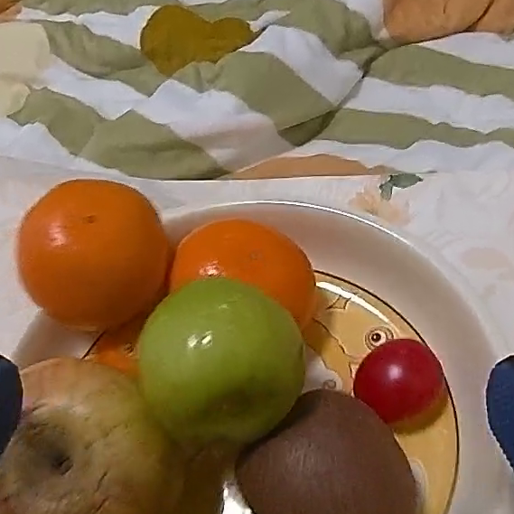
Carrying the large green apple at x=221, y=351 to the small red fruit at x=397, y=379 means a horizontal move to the right in the frame.
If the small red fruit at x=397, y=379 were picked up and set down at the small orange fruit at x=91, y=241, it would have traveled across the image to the left.
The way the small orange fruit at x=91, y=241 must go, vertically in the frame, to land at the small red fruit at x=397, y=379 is down.
